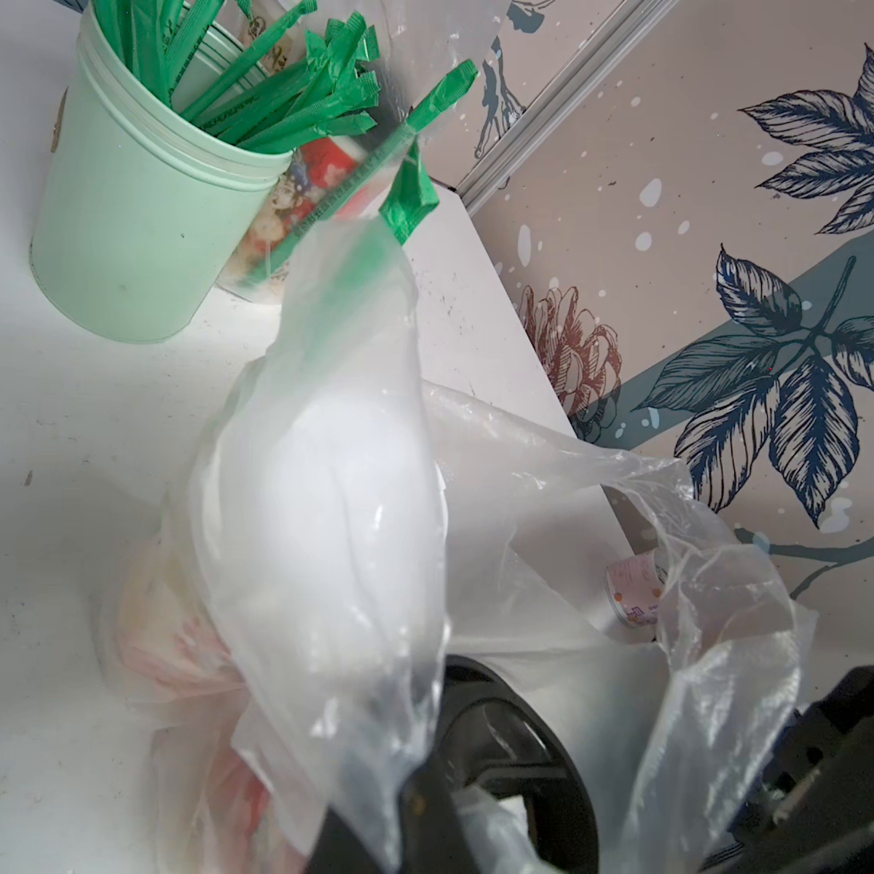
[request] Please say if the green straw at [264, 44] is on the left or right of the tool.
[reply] left
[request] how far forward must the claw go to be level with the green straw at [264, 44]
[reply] 0.27 m
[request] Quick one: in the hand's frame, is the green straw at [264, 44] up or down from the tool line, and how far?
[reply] 0.14 m up
